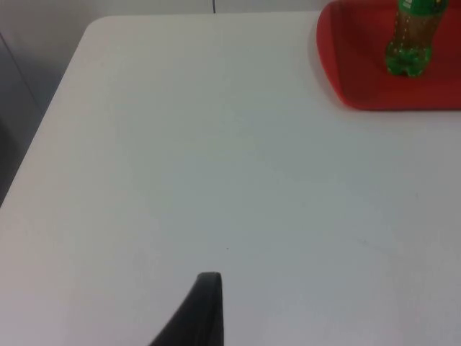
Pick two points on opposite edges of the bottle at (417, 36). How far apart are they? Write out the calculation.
Real size ~ 5.0 cm
Opposite edges: (394, 30), (432, 40)
Apparent size = sqrt((432 - 394)**2 + (40 - 30)**2) = 39 px
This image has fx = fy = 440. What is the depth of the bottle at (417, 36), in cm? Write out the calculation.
Distance from the camera = focal length * real size / apparent size = 440 * 5.0 / 39 = 56.4 cm
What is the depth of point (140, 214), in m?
0.488
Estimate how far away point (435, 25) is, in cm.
55.4
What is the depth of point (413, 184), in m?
0.494
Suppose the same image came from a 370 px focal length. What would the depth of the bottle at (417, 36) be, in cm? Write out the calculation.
Distance from the camera = focal length * real size / apparent size = 370 * 5.0 / 39 = 47.4 cm
